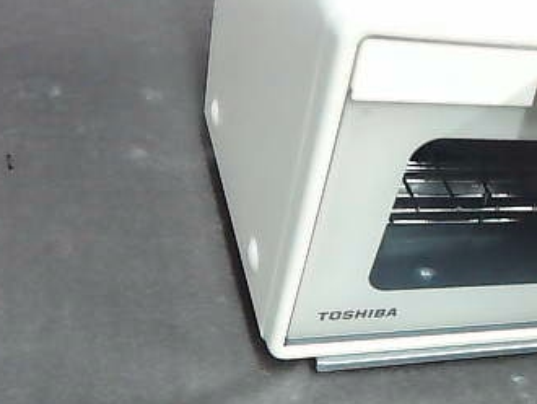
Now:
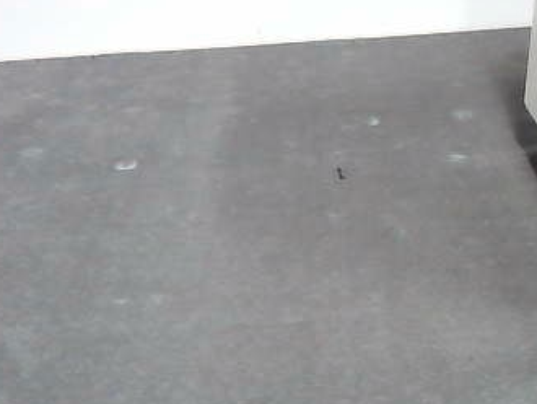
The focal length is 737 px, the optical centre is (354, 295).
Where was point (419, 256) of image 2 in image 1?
[80, 280]
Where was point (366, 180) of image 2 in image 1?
[38, 174]
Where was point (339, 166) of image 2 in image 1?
[9, 152]
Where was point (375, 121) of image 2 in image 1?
[56, 91]
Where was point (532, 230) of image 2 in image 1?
[195, 254]
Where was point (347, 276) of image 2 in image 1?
[2, 302]
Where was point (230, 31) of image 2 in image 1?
out of view
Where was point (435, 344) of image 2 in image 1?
[81, 388]
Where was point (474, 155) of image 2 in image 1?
[155, 152]
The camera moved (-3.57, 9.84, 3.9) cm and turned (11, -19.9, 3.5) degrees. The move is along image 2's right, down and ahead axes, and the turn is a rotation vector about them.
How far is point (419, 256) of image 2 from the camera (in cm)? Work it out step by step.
Same point in image 1: (80, 280)
Lens distortion: small
Corrected for the turn = (80, 280) rotated by (-11, 19.9, -3.5) degrees = (350, 429)
Shift in y = 429 - 256 = 173 px
Pixels from centre = 429 - 295 = 134 px
Depth = (focal length * move down - pixels from centre * move ahead) / shift = (737 * 9.84 - 134 * 3.9) / 173 = (7252.08 - 522.6) / 173 = 6729.48 / 173 = 38.9 cm
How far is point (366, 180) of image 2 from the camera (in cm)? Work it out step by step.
Same point in image 1: (38, 174)
Lens distortion: small
Corrected for the turn = (38, 174) rotated by (-11, 19.9, -3.5) degrees = (312, 332)
Shift in y = 332 - 180 = 152 px
Pixels from centre = 332 - 295 = 37 px
Depth = (focal length * move down - pixels from centre * move ahead) / shift = (737 * 9.84 - 37 * 3.9) / 152 = (7252.08 - 144.3) / 152 = 7107.78 / 152 = 46.8 cm
